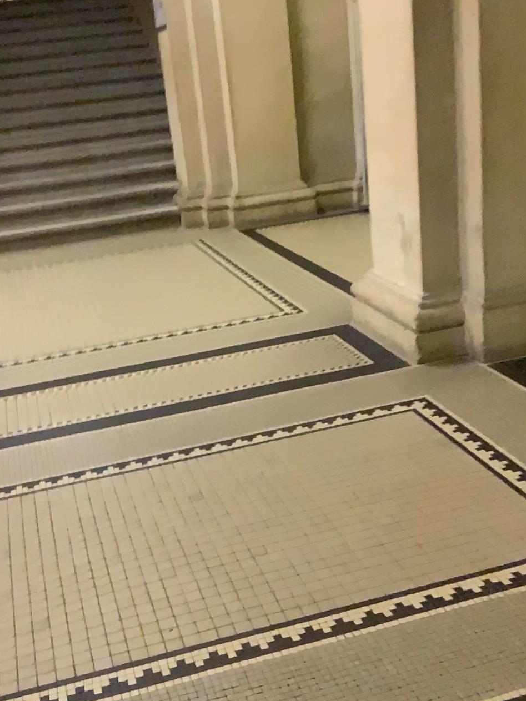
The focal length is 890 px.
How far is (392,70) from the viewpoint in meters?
3.71

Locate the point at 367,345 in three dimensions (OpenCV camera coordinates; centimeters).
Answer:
(47, -2, 404)

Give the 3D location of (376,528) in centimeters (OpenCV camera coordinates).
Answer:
(33, 51, 259)

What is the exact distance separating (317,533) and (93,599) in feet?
2.20

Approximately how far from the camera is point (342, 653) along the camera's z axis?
2081mm

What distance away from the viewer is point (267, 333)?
4367 mm

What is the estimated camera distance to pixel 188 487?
2956 mm

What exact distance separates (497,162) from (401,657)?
2.18 m

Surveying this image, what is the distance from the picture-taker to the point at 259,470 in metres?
3.02

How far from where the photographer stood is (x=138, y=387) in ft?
12.7

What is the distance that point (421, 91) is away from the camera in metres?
3.64

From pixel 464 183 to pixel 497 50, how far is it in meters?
0.52

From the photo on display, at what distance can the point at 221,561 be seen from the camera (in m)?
2.50

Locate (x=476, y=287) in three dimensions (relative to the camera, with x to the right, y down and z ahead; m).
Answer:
(0.87, -0.26, 3.68)

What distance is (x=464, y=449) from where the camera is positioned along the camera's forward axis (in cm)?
300
